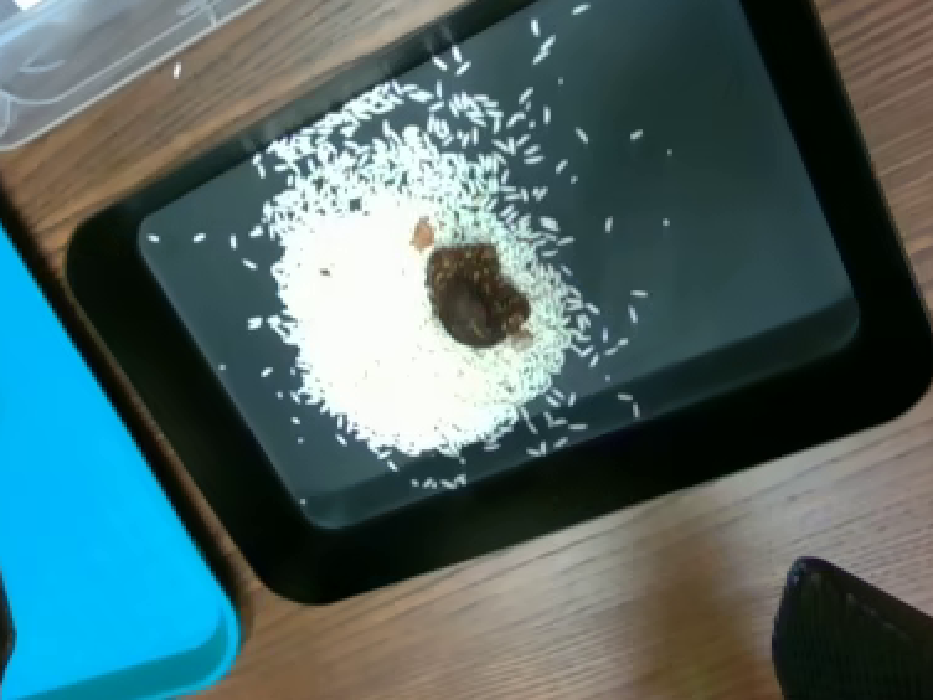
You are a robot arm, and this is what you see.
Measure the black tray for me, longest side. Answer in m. about 0.285 m
